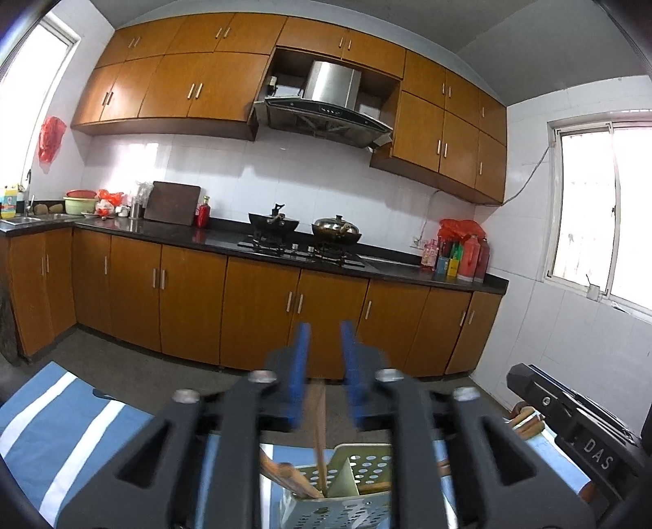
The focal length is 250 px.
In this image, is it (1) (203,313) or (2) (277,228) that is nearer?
(1) (203,313)

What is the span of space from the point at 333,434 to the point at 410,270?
1144 millimetres

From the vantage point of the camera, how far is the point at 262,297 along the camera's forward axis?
1.256 metres

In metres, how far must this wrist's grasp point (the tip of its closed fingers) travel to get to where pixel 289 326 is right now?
1.237

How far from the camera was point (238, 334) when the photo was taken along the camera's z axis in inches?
50.18

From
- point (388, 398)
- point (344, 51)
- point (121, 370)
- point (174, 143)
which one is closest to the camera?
point (388, 398)

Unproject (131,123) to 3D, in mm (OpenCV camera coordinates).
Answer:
(-1356, -985, 1160)

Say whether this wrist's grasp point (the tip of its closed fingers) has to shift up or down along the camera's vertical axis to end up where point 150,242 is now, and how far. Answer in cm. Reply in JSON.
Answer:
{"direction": "up", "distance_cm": 14.7}

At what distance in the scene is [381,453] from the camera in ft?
0.667

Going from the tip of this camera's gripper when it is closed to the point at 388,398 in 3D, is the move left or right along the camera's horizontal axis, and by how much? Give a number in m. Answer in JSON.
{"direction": "right", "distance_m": 0.022}

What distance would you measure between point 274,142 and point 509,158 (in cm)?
194.0

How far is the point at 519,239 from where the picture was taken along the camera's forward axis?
1.492m

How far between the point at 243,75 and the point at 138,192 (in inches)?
42.73

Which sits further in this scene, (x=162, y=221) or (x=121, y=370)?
(x=162, y=221)

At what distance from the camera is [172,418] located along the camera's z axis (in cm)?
5.7

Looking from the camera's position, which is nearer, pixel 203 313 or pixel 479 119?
pixel 203 313

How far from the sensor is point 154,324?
3.841ft

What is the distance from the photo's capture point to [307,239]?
5.341 ft

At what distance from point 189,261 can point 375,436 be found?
1300 millimetres

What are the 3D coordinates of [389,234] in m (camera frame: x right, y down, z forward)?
(0.504, -0.234, 1.915)

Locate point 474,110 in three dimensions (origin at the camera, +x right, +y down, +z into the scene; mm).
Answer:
(1199, -1235, 1475)

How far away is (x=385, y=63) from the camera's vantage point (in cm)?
130.0

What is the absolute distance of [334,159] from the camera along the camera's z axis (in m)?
1.739

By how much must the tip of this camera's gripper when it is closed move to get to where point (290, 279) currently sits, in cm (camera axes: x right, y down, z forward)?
(-17.5, 4.2, 113.5)

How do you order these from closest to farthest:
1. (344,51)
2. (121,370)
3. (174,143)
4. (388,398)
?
(388,398) → (121,370) → (344,51) → (174,143)

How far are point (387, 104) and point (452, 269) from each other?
1363 millimetres

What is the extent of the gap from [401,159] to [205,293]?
140.9 cm
